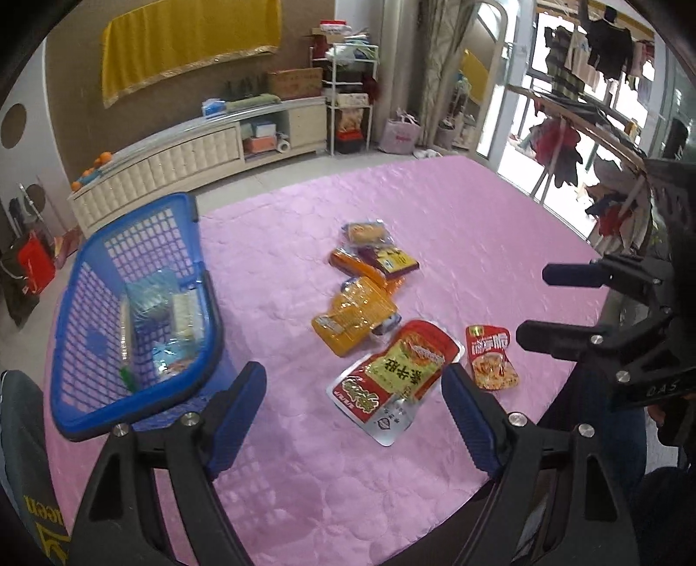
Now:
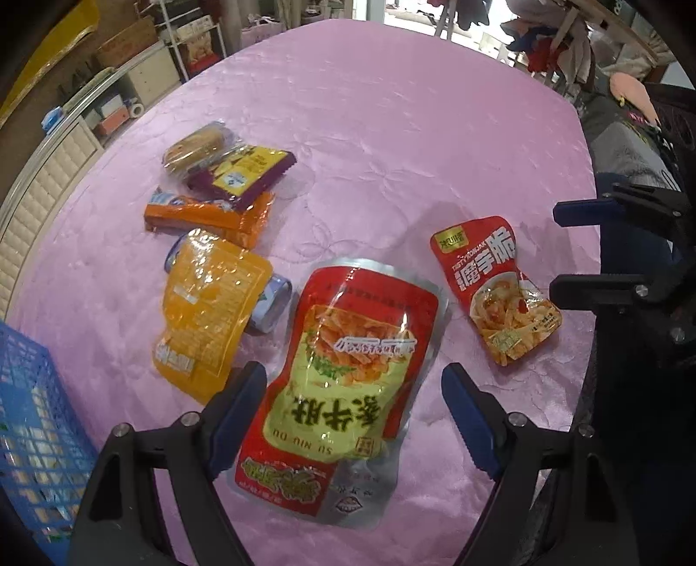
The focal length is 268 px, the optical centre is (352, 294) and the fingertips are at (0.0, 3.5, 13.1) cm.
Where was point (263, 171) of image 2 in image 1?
[403, 266]
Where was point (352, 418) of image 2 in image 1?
[408, 376]
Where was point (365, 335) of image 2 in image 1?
[425, 348]
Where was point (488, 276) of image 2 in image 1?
[487, 352]
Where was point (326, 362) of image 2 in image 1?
[407, 350]
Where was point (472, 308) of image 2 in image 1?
[474, 362]
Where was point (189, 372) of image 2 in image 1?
[338, 333]
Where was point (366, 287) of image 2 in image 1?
[432, 332]
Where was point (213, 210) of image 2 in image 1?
[375, 272]
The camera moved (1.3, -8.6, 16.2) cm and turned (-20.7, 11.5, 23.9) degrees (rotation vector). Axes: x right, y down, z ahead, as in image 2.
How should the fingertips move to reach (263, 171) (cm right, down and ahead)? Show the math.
Match in image 1: (403, 266)
Lens distortion: too large to triangulate
Depth by eye ≈ 15.4 cm
Right of the camera ≈ -5.8 cm
Down from the camera ≈ -7.9 cm
From the fingertips = (right, down, depth) - fingertips = (-5.8, -7.9, 15.4) - (0.0, 3.5, 13.1) = (-5.8, -11.4, 2.3) cm
Is that point where the fingertips would close? no
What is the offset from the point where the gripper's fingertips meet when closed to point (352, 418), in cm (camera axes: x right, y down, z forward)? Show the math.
Match in image 1: (408, 376)
Lens distortion: small
With the camera's turn undone = (408, 376) rotated by (20.7, -11.5, -23.9) degrees = (361, 261)
Parallax in y = 261 - 418 = -157 px
Pixels from centre = 261 - 294 = -33 px
Depth = (focal length · move down - pixels from centre · move ahead) / parallax = (268 · (-8.6) - (-33) · 16.2) / (-157) = (-2304.8 - (-534.6)) / (-157) = -1770.2 / (-157) = 11.3 cm
Right of the camera ≈ 0.0 cm
Down from the camera ≈ 5.7 cm
From the fingertips = (right, down, depth) - fingertips = (0.0, 5.7, 11.3) - (0.0, 3.5, 13.1) = (0.0, 2.2, -1.8) cm
Is that point where the fingertips would close? maybe
